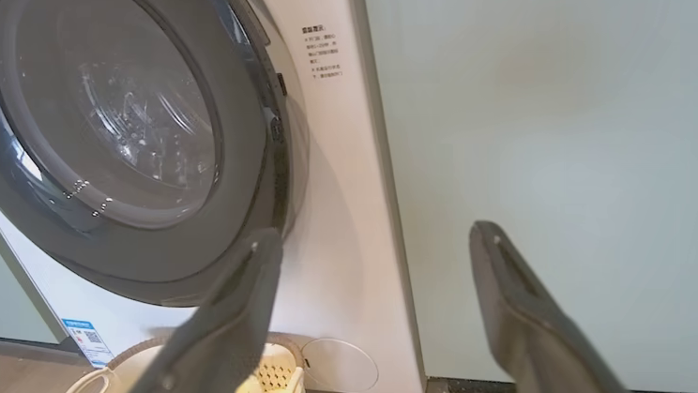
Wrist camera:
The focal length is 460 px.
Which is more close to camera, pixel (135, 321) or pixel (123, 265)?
pixel (123, 265)
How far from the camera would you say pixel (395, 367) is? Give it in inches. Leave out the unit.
24
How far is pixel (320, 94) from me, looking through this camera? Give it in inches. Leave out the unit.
17
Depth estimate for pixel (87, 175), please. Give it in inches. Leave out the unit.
23
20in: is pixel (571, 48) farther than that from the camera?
Nope
